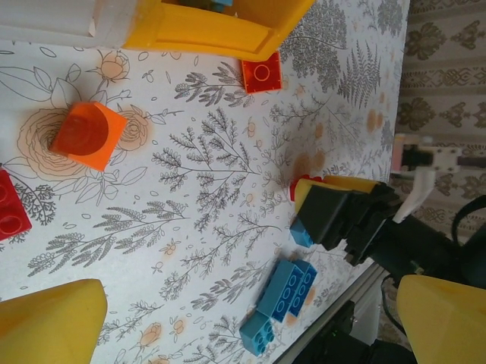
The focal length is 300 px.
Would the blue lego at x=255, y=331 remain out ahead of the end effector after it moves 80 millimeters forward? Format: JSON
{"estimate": true}
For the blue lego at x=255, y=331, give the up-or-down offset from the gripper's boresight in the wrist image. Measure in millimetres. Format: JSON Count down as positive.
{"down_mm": 210}
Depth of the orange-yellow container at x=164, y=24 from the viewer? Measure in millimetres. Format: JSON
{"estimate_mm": 156}
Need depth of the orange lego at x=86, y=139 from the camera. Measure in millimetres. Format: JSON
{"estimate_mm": 154}
